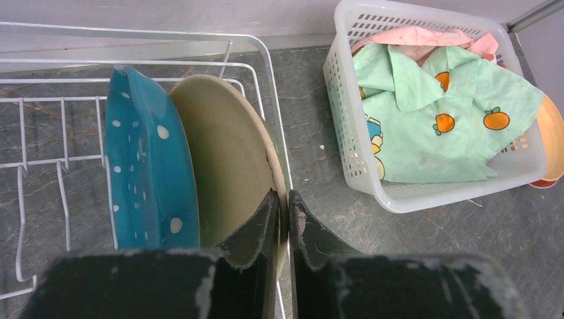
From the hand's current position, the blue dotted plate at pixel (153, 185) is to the left.
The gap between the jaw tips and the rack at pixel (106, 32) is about nineteen centimetres.
